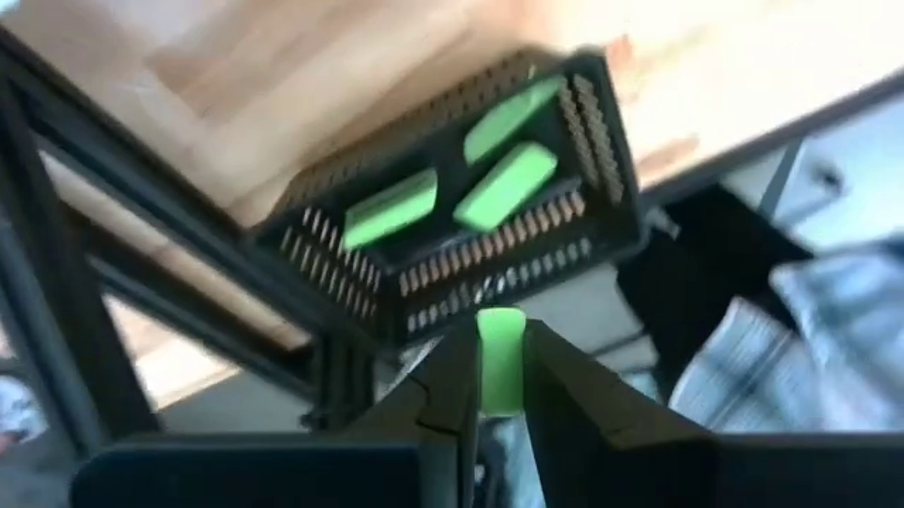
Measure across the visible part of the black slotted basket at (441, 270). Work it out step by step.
Real span ≈ 15.3 cm
Edge pixels: (295, 270), (623, 132)
Span in the image = √((623 − 295)² + (270 − 132)²) = 356 px
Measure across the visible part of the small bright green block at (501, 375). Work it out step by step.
Real span ≈ 2.2 cm
Edge pixels: (501, 308), (501, 415)
Span in the image = 415 − 308 = 107 px
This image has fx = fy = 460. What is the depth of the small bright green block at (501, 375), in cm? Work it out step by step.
Distance from the camera = focal length × real span ÷ span in the image = 460 × 2.2 ÷ 107 = 9.5 cm
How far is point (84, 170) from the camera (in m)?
0.188
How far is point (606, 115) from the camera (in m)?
0.172
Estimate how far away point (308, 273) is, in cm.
21.6
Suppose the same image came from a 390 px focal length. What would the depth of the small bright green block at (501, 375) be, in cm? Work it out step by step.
Distance from the camera = focal length × real span ÷ span in the image = 390 × 2.2 ÷ 107 = 8.0 cm
